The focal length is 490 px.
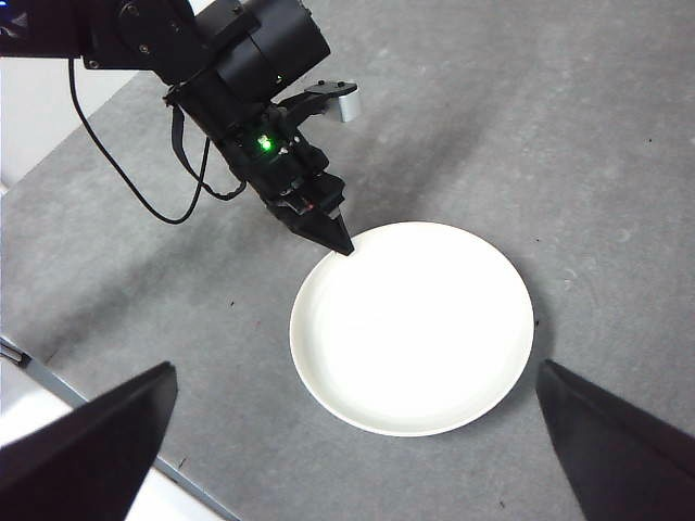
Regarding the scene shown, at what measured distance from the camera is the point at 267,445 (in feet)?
1.367

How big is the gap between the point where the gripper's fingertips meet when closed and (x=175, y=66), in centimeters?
28.7

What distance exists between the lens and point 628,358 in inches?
15.14

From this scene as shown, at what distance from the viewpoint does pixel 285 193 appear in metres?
0.407

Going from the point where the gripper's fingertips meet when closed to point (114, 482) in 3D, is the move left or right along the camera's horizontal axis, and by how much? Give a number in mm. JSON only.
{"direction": "left", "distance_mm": 49}

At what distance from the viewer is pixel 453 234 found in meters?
0.460

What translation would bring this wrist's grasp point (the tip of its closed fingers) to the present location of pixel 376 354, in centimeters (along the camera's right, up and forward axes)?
(1.7, -5.5, 31.0)

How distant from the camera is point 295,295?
0.497m

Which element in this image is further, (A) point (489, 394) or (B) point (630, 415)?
(A) point (489, 394)

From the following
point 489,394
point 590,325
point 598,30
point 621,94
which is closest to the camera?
point 489,394

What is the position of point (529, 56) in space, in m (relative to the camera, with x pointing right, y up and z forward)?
(0.217, 0.253, 0.616)

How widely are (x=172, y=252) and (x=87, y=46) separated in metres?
0.304

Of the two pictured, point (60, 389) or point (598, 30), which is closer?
point (60, 389)

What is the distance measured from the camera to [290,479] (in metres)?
0.397

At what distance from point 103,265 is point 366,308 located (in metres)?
0.344

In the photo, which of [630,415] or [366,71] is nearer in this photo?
[630,415]

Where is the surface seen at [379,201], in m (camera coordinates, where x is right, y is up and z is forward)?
(0.026, 0.064, 0.542)

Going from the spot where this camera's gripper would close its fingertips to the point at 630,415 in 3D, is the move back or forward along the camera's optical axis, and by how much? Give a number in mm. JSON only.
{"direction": "back", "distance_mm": 31}

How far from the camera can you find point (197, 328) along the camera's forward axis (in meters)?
0.505

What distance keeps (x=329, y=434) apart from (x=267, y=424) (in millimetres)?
58

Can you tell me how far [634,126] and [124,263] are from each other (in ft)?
1.932

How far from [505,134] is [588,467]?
0.503 m

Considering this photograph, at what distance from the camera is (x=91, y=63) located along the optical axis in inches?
12.31

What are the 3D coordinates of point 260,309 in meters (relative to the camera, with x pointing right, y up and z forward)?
(-0.098, -0.052, 0.497)

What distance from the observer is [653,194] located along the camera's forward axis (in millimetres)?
461

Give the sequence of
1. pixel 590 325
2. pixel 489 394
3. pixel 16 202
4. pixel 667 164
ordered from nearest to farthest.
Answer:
pixel 489 394
pixel 590 325
pixel 667 164
pixel 16 202

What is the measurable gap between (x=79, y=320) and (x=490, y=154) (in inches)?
19.42
